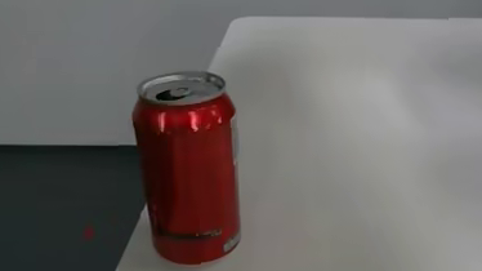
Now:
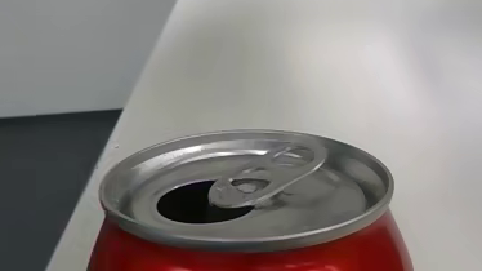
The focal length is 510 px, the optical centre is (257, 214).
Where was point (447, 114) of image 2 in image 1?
[434, 128]
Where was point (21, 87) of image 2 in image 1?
[44, 116]
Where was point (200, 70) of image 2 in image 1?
[245, 88]
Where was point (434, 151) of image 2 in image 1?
[424, 150]
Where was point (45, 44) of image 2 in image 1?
[72, 80]
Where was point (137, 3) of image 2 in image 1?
[161, 50]
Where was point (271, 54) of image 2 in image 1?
[300, 82]
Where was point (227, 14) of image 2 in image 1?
[263, 53]
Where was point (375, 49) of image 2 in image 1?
[381, 84]
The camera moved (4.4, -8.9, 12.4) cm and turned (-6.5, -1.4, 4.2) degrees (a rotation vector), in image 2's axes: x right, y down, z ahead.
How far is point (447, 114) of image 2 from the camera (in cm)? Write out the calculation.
Match in image 1: (434, 128)
Lens distortion: small
With the camera's turn undone = (434, 128) rotated by (6.5, 1.4, -4.2) degrees = (444, 52)
Parallax in y = 52 - 114 = -62 px
Pixels from centre = 52 - 214 = -162 px
Depth = (focal length · move down - pixels from centre · move ahead) / parallax = (510 · (-8.9) - (-162) · 12.4) / (-62) = (-4539 - (-2008.8)) / (-62) = -2530.2 / (-62) = 40.8 cm
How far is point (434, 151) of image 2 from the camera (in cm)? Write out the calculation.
Match in image 1: (424, 150)
Lens distortion: small
With the camera's turn undone = (424, 150) rotated by (6.5, 1.4, -4.2) degrees = (434, 76)
Parallax in y = 76 - 151 = -75 px
Pixels from centre = 76 - 214 = -138 px
Depth = (focal length · move down - pixels from centre · move ahead) / parallax = (510 · (-8.9) - (-138) · 12.4) / (-75) = (-4539 - (-1711.2)) / (-75) = -2827.8 / (-75) = 37.7 cm
